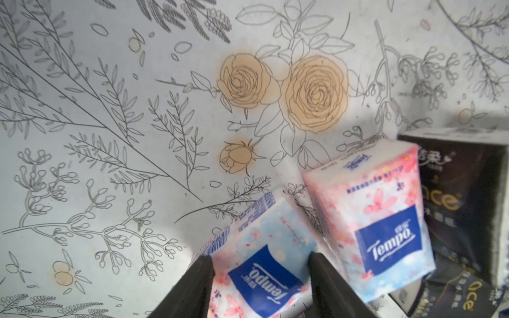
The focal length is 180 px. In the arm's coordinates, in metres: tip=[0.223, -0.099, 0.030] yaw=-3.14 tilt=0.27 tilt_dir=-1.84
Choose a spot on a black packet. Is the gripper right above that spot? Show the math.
Black packet: pixel (463, 193)
Going straight down, the gripper lands at: (257, 261)
Gap right in the image ≈ 0.089 m
Gap up in the image ≈ 0.039 m
Image right, in the arm's axes = (cos(yaw), sin(yaw)) = (cos(-3.14), sin(-3.14)) = (-1.000, -0.002)
Image up, in the arm's axes = (-sin(yaw), cos(yaw)) = (0.002, -1.000)
Move = gap right · image right + gap up · image up = 0.089 · (-1.000, -0.002) + 0.039 · (0.002, -1.000) = (-0.089, -0.039) m
Goal = tip + move = (0.223, -0.099) + (-0.089, -0.039) = (0.134, -0.138) m
Length of the move = √((-0.089)² + (-0.039)²) = 0.097 m
Lined up (within 0.02 m)? 0.097 ≥ 0.02, so no
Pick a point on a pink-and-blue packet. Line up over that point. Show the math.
Pink-and-blue packet: pixel (264, 248)
Going straight down, the gripper lands at: (257, 261)
Gap right in the image ≈ 0.003 m
Gap up in the image ≈ 0.012 m
Image right, in the arm's axes = (cos(yaw), sin(yaw)) = (cos(-3.14), sin(-3.14)) = (-1.000, -0.002)
Image up, in the arm's axes = (-sin(yaw), cos(yaw)) = (0.002, -1.000)
Move = gap right · image right + gap up · image up = 0.003 · (-1.000, -0.002) + 0.012 · (0.002, -1.000) = (-0.003, -0.012) m
Goal = tip + move = (0.223, -0.099) + (-0.003, -0.012) = (0.220, -0.111) m
Length of the move = √((-0.003)² + (-0.012)²) = 0.012 m
Lined up before moving (within 0.02 m)? 0.012 < 0.02, so yes
